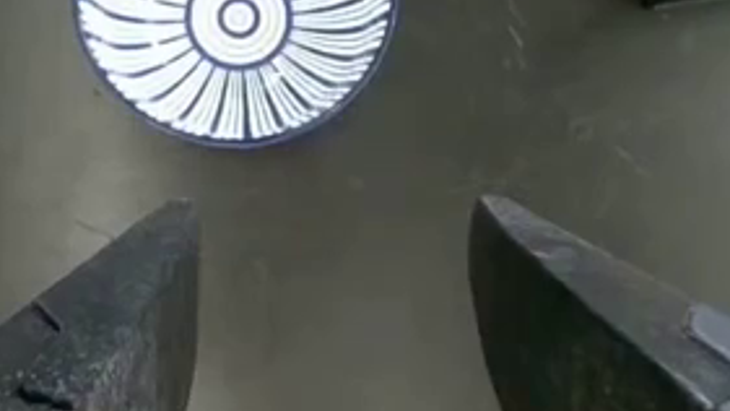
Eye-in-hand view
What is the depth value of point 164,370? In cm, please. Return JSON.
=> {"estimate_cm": 9}
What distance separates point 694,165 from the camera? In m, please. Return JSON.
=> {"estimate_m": 0.39}
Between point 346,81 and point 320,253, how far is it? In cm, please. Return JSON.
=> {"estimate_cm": 8}
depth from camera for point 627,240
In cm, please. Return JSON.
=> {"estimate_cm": 38}
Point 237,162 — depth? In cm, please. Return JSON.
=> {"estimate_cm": 35}
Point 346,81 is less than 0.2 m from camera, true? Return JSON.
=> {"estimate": false}
